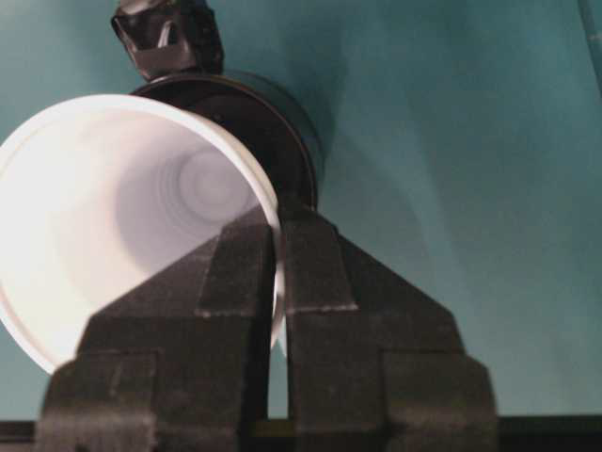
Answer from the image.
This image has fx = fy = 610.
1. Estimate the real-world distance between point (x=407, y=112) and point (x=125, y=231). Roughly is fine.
approx 12 cm
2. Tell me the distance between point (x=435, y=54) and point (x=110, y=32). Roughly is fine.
Straight line: 13 cm.
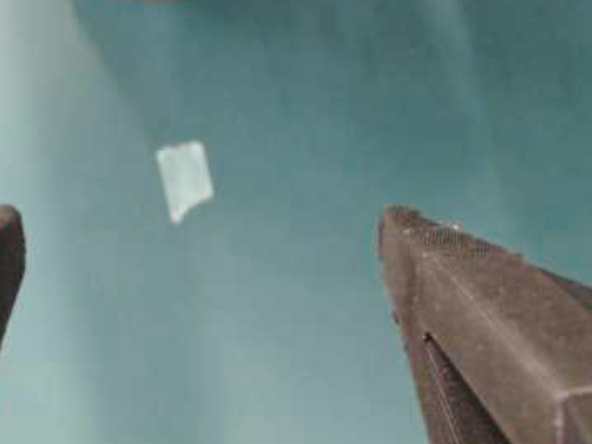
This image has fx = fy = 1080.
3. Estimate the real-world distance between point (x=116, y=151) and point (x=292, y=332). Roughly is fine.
approx 7 cm
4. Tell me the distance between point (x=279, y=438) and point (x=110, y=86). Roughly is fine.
Straight line: 10 cm.
